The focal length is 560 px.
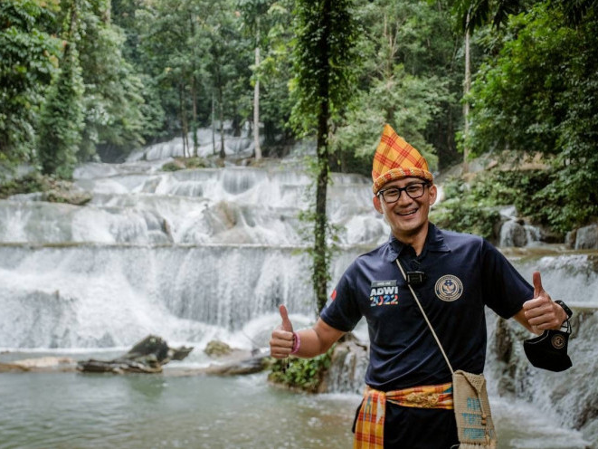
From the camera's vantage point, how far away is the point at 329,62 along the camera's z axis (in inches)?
300

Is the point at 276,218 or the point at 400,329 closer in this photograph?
the point at 400,329

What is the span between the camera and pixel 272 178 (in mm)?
23027

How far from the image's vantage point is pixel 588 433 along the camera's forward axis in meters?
5.04

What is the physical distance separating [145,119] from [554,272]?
27381 mm

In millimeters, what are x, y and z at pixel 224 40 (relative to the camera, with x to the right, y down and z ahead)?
(-3989, -9899, 30309)

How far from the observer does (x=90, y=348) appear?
37.6 ft

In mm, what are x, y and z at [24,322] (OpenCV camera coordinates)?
(-5691, 2038, 11710)

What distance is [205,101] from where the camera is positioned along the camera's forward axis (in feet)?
121

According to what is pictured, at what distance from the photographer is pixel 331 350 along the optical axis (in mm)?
7683

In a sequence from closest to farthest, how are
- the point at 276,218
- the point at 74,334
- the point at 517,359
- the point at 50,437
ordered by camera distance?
the point at 50,437 < the point at 517,359 < the point at 74,334 < the point at 276,218

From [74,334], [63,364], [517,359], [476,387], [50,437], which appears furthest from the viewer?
[74,334]

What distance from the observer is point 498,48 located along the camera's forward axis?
1495 centimetres

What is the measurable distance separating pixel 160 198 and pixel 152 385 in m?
11.7

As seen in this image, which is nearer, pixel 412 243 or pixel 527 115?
pixel 412 243

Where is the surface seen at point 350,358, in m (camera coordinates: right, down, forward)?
(0.69, 1.77, 7.50)

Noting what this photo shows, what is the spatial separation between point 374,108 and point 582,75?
535 inches

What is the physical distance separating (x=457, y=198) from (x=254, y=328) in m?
6.89

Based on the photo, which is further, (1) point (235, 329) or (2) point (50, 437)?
(1) point (235, 329)

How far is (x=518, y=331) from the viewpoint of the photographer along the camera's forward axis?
6.82 m

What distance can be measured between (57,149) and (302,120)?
16.4m

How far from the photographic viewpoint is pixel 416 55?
2521cm

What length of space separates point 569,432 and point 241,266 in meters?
8.36
